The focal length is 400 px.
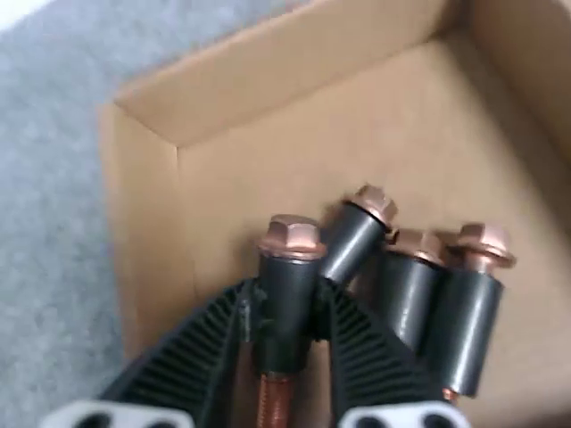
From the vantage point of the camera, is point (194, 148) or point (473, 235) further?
point (194, 148)

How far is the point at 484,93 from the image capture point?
0.16 m

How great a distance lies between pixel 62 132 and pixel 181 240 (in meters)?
0.11

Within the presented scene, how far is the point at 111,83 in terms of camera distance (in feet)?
0.73

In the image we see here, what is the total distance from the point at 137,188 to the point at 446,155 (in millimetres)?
117

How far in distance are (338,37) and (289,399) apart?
0.13m

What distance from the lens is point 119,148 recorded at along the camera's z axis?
14.8 centimetres

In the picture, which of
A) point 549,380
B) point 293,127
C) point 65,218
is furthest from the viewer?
point 65,218

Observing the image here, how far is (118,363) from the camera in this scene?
6.41 inches

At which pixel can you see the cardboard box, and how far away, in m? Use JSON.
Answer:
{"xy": [267, 134], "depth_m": 0.180}

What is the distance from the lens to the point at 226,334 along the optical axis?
96 millimetres

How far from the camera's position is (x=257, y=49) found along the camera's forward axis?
0.501ft

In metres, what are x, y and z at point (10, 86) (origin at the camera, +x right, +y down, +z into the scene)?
(-0.177, -0.079, 0.248)

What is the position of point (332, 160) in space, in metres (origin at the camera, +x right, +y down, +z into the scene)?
(0.015, -0.022, 0.167)

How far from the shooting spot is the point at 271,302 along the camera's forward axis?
114 mm

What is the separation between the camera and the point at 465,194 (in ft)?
0.48

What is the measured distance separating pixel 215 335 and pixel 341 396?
0.106 feet

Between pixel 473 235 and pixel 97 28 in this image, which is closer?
pixel 473 235
